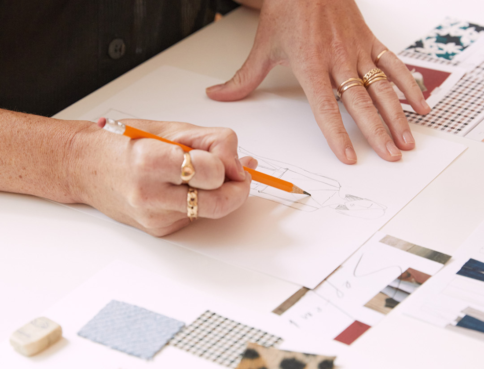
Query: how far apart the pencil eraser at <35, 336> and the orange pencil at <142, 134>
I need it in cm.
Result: 16.7 cm
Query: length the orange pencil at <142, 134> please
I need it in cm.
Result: 16.8 cm
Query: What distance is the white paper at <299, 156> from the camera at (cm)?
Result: 75.5 cm
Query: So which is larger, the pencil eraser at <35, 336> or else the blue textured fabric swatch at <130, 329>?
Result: the blue textured fabric swatch
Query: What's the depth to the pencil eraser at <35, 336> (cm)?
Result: 56.0 cm
